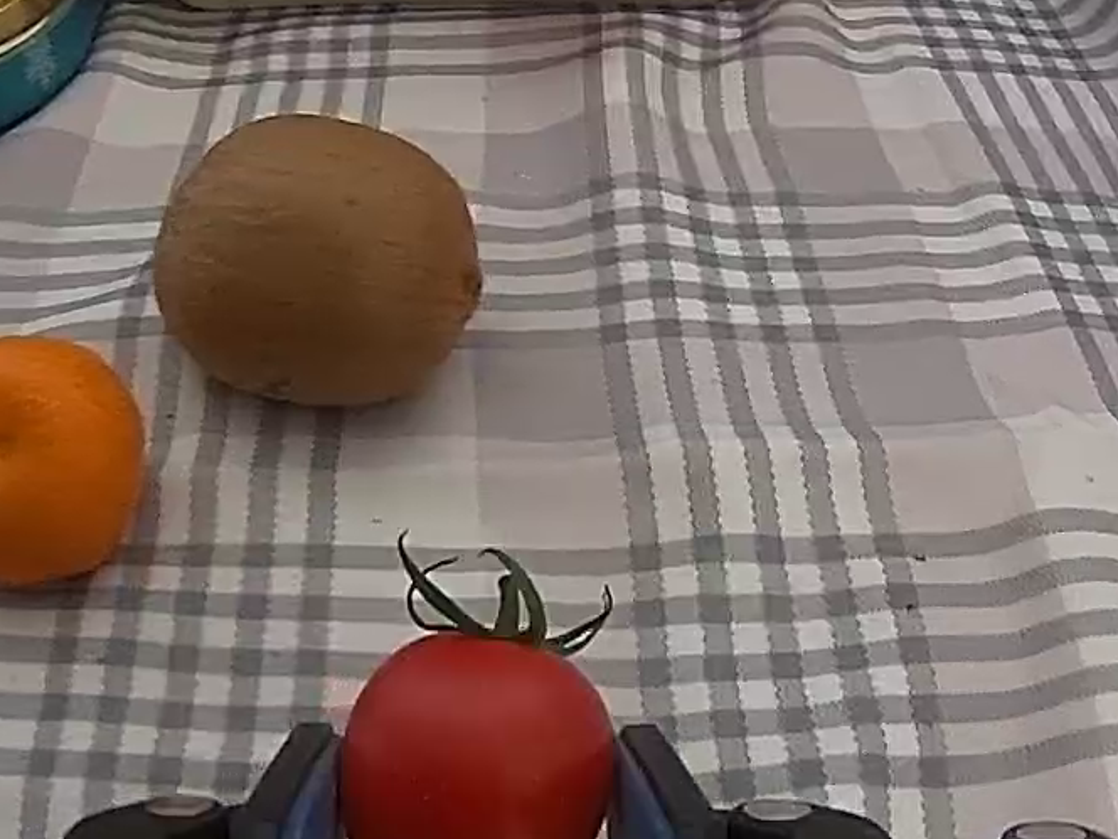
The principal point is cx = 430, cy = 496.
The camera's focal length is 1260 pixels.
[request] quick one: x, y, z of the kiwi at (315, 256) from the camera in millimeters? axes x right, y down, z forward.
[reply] (-29, -32, 211)
